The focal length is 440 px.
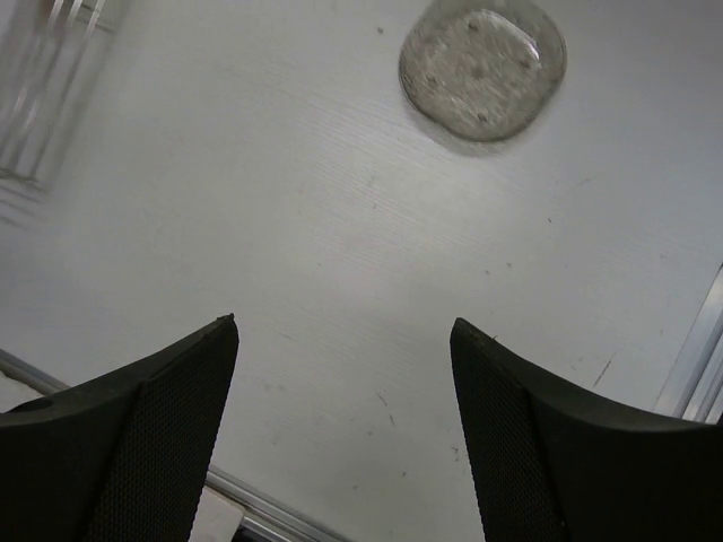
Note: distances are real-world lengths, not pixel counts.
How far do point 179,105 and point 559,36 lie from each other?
0.391 meters

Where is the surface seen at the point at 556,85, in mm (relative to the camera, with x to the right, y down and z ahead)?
(184, -182, 414)

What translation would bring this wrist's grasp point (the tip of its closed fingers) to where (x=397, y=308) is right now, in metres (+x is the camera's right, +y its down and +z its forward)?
(0.041, 0.014, 0.287)

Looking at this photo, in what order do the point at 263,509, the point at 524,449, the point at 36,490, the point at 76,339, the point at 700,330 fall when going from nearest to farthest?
the point at 36,490 < the point at 524,449 < the point at 700,330 < the point at 263,509 < the point at 76,339

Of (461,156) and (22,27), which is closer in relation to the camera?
(461,156)

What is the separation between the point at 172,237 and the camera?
1.537ft

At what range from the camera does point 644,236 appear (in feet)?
1.346

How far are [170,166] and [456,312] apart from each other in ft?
1.106

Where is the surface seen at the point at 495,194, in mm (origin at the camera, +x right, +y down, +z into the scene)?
(129, -80, 428)

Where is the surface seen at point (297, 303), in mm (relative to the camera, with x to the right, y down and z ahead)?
(-65, 26, 449)

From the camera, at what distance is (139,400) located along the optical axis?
8.4 centimetres

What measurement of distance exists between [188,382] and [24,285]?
507mm

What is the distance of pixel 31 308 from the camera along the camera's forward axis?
48.6 cm

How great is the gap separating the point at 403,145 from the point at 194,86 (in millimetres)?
234

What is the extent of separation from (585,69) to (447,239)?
210mm

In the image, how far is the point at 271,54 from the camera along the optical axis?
46.0 cm

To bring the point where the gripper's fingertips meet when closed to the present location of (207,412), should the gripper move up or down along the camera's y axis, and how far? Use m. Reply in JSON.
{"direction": "down", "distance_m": 0.020}

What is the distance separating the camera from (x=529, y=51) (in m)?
0.421

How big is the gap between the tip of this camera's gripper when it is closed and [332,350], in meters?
0.300

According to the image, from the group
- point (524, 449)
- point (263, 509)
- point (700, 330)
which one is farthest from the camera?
point (263, 509)

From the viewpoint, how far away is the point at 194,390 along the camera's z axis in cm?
11.0

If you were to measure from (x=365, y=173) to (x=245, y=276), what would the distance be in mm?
161

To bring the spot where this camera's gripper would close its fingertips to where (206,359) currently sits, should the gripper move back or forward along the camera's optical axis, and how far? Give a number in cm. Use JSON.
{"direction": "back", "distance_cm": 3.1}

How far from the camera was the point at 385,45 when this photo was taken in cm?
44.6

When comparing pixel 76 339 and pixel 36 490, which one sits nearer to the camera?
pixel 36 490

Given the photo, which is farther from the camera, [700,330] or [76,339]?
[76,339]

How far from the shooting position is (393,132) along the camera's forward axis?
0.442m
